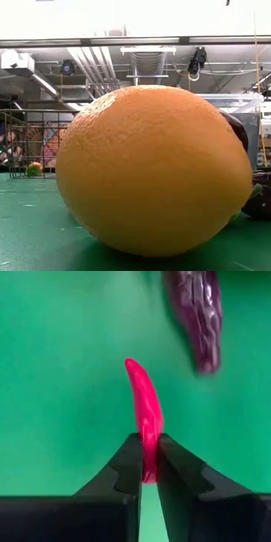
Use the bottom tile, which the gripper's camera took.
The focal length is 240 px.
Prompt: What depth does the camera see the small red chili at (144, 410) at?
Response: 4.0 in

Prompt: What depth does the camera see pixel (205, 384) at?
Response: 5.1 in

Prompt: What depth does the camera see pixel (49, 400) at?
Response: 5.3 in

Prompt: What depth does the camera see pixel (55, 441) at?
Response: 5.4 in

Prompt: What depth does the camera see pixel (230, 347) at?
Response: 5.0 in

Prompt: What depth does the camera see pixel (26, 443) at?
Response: 5.4 in

